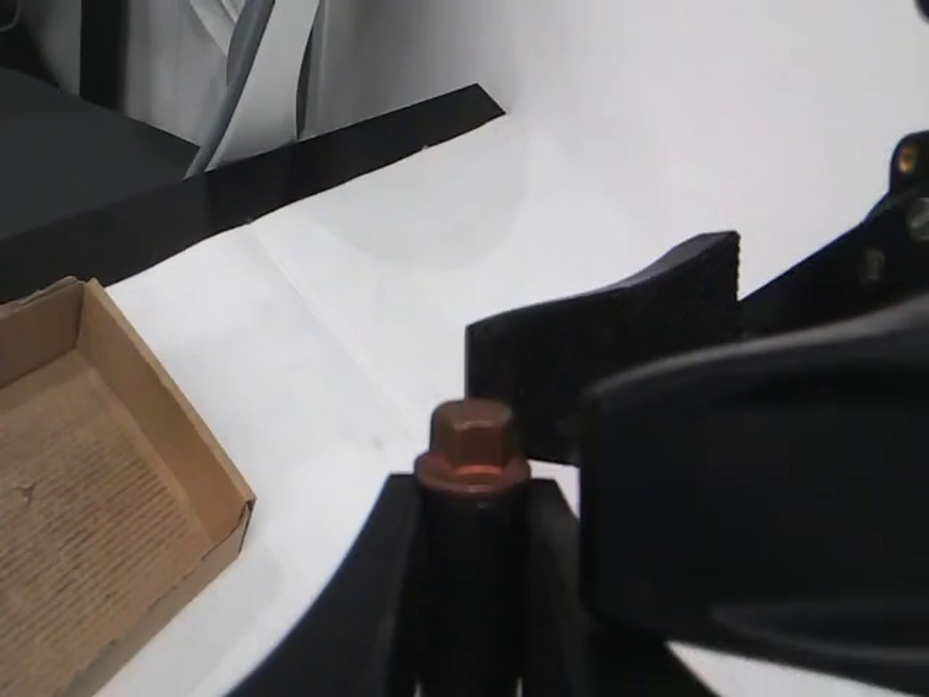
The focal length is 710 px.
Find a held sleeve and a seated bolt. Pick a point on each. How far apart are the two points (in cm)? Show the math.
Held sleeve: pixel (468, 626), depth ≈ 10.2 cm
Seated bolt: pixel (468, 437), depth ≈ 10.2 cm
Offset across the image ≈ 2.7 cm
Depth offset = 10.2 - 10.2 = 0.0 cm
Straight-line distance = √(offset across the image² + depth offset²) = √(2.7² + 0.0²) = 2.7 cm
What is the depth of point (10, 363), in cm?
36.6
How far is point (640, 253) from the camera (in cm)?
62.6
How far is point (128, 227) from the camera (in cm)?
46.8
